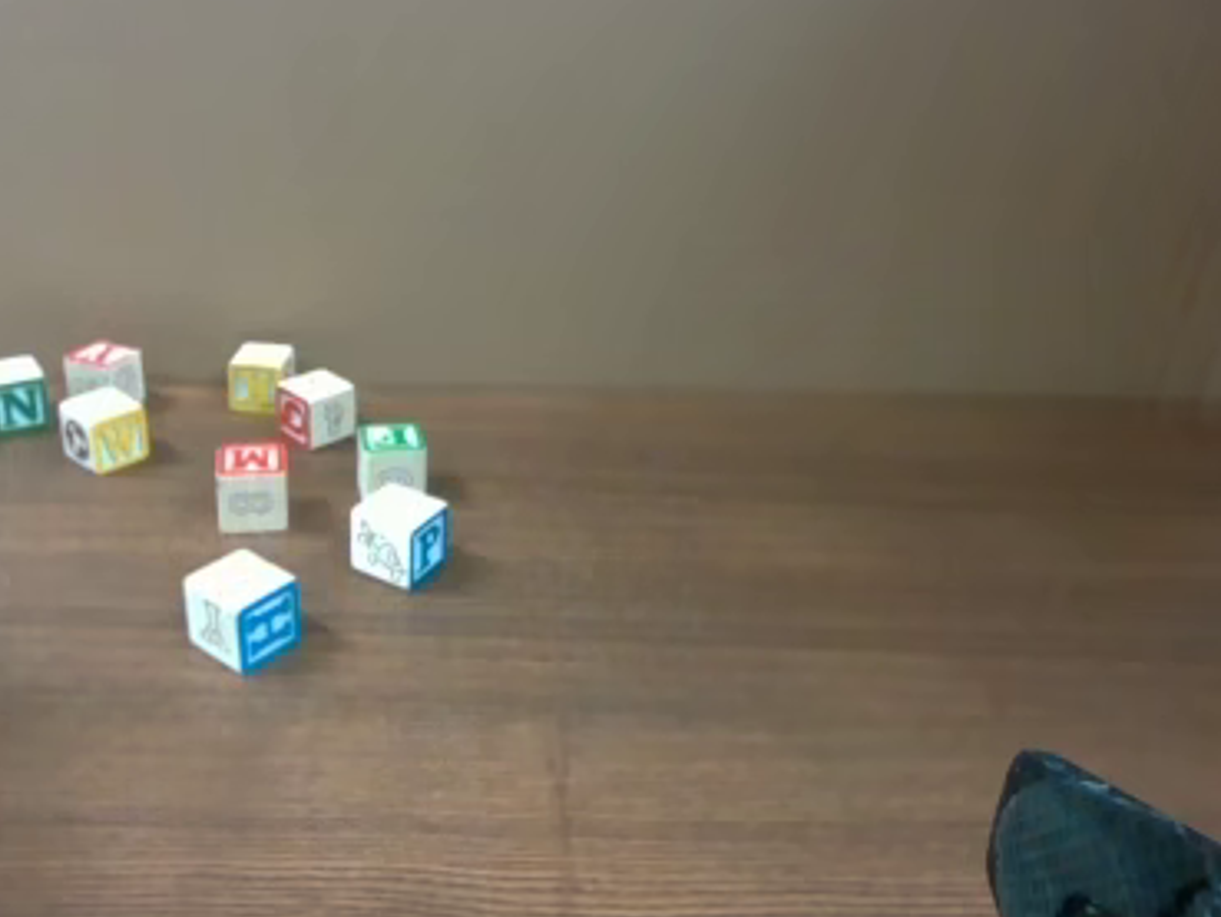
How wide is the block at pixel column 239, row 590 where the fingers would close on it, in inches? roughly 1.8 inches
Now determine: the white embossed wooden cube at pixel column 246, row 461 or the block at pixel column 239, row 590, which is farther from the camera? The white embossed wooden cube is further away.
